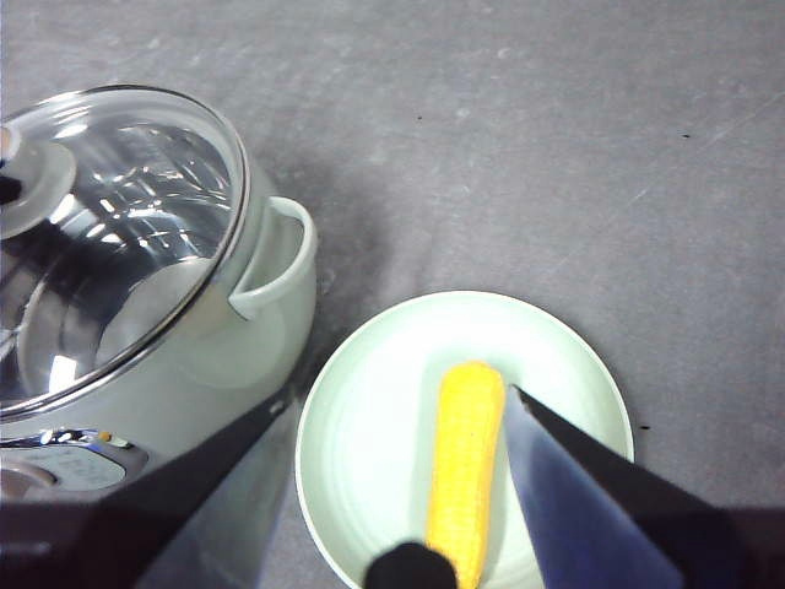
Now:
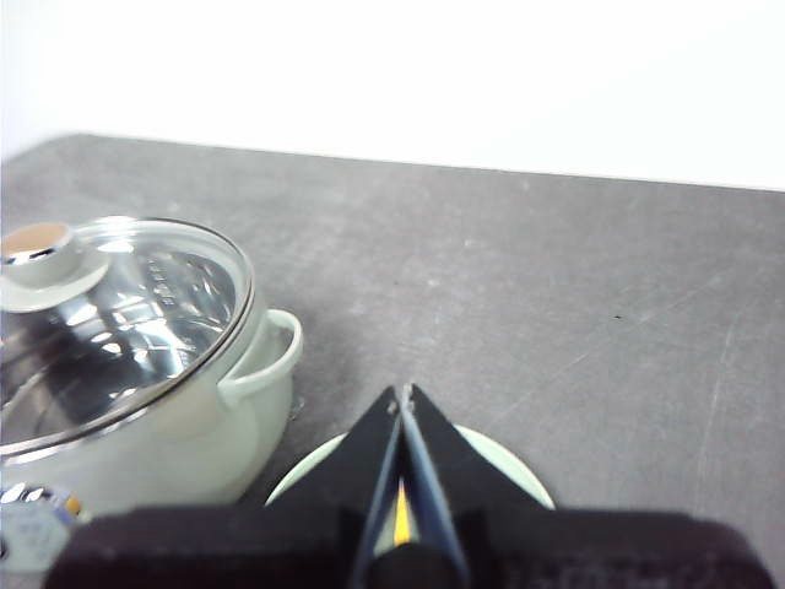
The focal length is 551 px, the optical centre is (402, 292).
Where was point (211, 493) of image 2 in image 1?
[250, 394]
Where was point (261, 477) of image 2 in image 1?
[302, 360]
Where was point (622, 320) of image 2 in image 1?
[692, 140]
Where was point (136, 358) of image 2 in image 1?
[143, 247]
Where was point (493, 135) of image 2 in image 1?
out of view
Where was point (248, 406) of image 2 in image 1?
[269, 309]
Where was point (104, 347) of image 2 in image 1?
[104, 240]
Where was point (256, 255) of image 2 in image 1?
[255, 97]
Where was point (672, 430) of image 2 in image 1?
[748, 274]
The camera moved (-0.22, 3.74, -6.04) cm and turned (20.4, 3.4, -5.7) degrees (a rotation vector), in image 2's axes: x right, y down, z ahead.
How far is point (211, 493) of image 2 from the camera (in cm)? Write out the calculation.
Same point in image 1: (250, 394)
Lens distortion: small
With the camera's turn undone = (250, 394) rotated by (-20.4, -3.4, 5.7) degrees = (168, 605)
Disparity in y = 605 - 493 = 112 px
Pixels from centre = 605 - 292 = 313 px
Depth = (focal length * move down - pixels from centre * move ahead) / disparity = (551 * 3.74 - 313 * (-6.04)) / 112 = (2060.74 - (-1890.52)) / 112 = 3951.26 / 112 = 35.3 cm
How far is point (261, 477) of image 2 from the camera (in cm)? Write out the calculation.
Same point in image 1: (302, 360)
Lens distortion: small
With the camera's turn undone = (302, 360) rotated by (-20.4, -3.4, 5.7) degrees = (236, 566)
Disparity in y = 566 - 477 = 89 px
Pixels from centre = 566 - 292 = 274 px
Depth = (focal length * move down - pixels from centre * move ahead) / disparity = (551 * 3.74 - 274 * (-6.04)) / 89 = (2060.74 - (-1654.96)) / 89 = 3715.7 / 89 = 41.7 cm
